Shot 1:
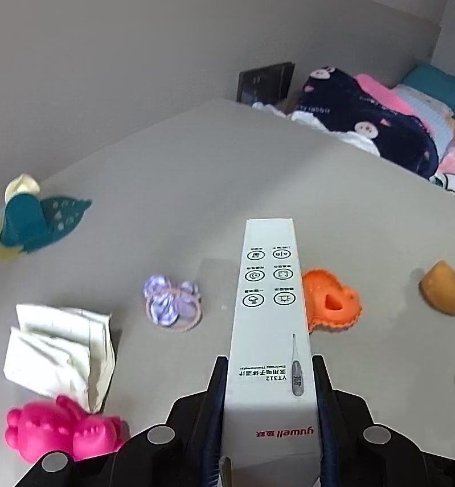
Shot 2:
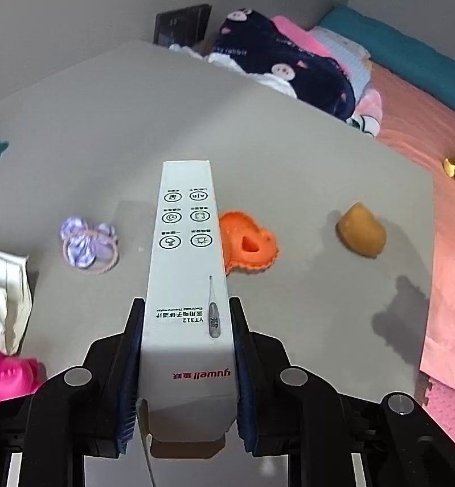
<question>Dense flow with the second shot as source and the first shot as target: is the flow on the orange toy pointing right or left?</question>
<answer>Right.</answer>
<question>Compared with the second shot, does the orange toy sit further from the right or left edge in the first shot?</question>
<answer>Left.</answer>
